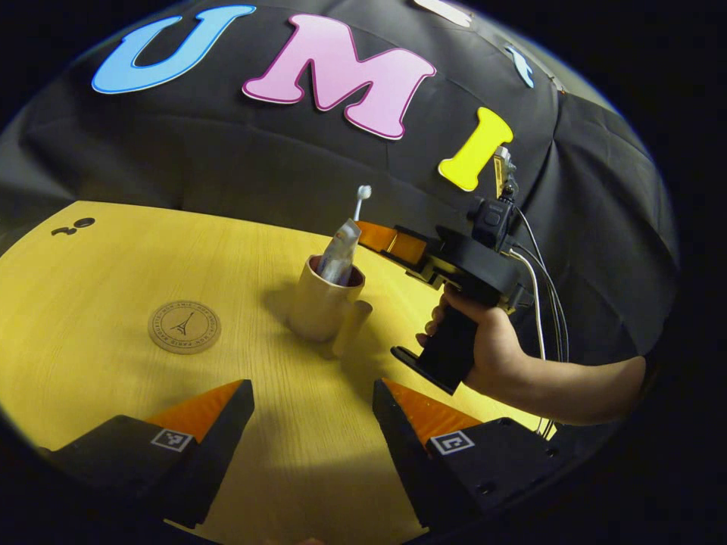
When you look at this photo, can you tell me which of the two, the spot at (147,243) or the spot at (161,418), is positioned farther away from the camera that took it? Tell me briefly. I think the spot at (147,243).
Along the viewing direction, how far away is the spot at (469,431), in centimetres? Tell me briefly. Close to 7.6 centimetres.
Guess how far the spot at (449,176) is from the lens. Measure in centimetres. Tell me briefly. Maybe 58.0 centimetres.
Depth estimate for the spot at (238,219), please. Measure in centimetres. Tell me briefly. Somewhere near 50.9 centimetres.
